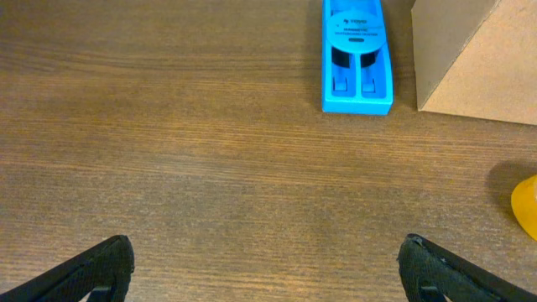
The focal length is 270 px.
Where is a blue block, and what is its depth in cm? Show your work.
Position in the image: (357, 54)
Opposite edges: (322, 57), (389, 57)
Size in pixels = 389 − 322 = 67 px
True size ≈ 5.5 cm
Distance from the camera = focal length × true size / size in pixels = 270 × 5.5 / 67 = 22.2 cm
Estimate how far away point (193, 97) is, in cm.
24.4
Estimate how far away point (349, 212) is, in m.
0.188
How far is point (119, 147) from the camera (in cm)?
22.3
